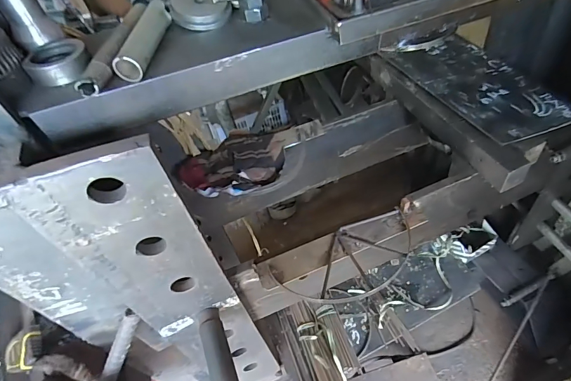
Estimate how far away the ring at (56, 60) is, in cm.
37.5
